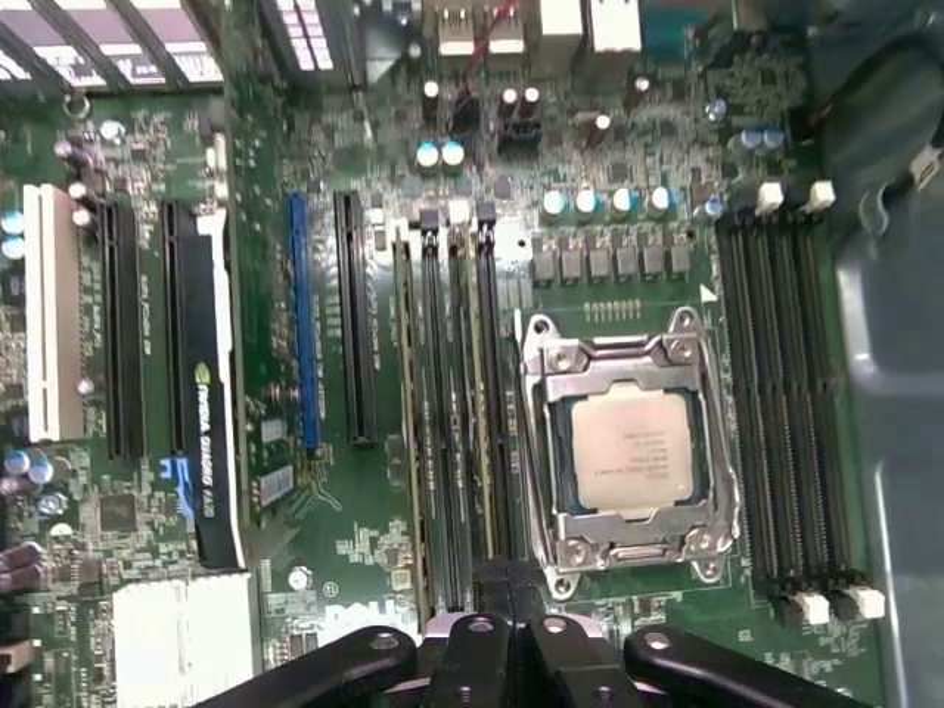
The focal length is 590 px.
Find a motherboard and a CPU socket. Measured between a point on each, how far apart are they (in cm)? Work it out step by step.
Motherboard: pixel (369, 177), depth ~ 21.7 cm
CPU socket: pixel (632, 455), depth ~ 20.8 cm
Difference across the image ~ 13.9 cm
Depth difference = 21.7 - 20.8 = 0.9 cm
Total distance = sqrt(difference across the image**2 + depth difference**2) = sqrt(13.9**2 + 0.9**2) = 13.9 cm
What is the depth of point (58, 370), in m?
0.190
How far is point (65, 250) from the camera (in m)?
0.197
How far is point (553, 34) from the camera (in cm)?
19.8
